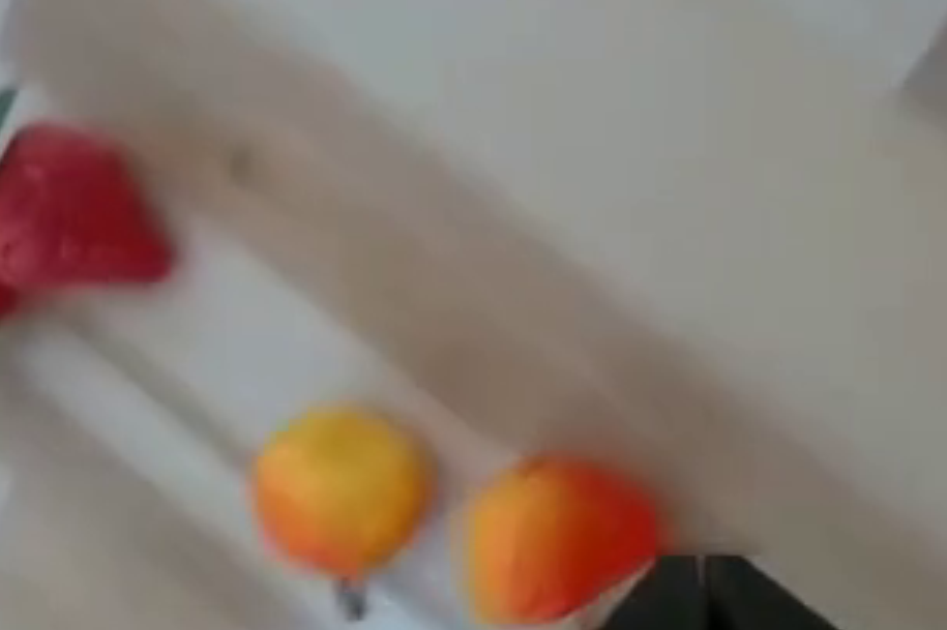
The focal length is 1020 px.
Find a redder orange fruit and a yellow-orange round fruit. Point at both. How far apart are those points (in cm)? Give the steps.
Redder orange fruit: pixel (557, 535), depth: about 16.8 cm
Yellow-orange round fruit: pixel (343, 491), depth: about 18.1 cm
Gap in the image plane: about 3.9 cm
Depth gap = 18.1 - 16.8 = 1.3 cm
Straight-line distance = sqrt(gap in the image plane^2 + depth gap^2) = sqrt(3.9^2 + 1.3^2) = 4.1 cm
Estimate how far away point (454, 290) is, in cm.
18.5
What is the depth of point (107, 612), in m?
0.241
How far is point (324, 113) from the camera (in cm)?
18.3
